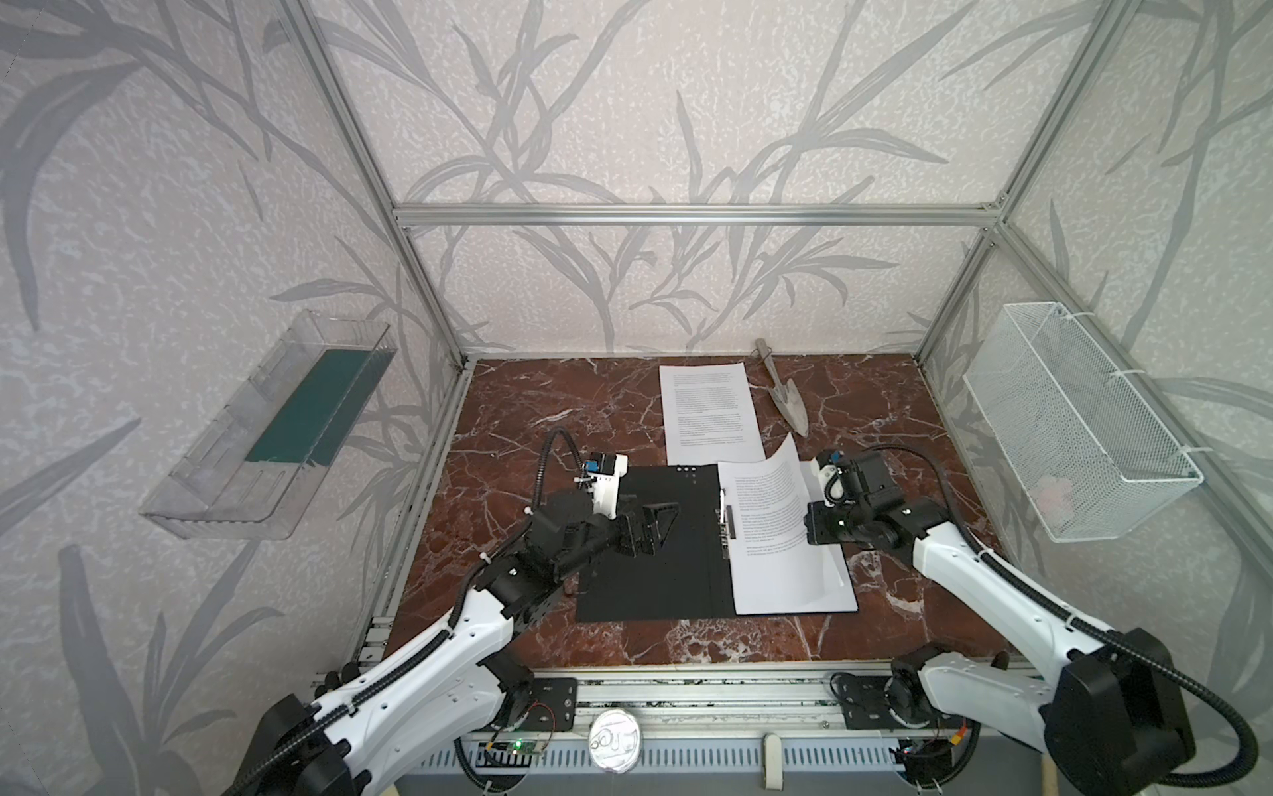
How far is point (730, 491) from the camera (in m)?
0.982
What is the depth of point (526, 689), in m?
0.661
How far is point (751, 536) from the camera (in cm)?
92.8
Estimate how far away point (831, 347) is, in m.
1.281
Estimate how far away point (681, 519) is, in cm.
73.2
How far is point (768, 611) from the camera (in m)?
0.835
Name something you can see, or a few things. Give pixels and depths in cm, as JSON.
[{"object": "black folder", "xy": [688, 574], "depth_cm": 88.3}, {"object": "round metal can lid", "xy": [614, 739], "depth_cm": 68.1}, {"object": "metal lever clip mechanism", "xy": [726, 529], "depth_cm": 92.8}, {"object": "metal garden trowel", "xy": [783, 393], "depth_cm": 116.1}]
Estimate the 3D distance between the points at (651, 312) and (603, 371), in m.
0.188
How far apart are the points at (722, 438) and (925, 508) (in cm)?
51.8
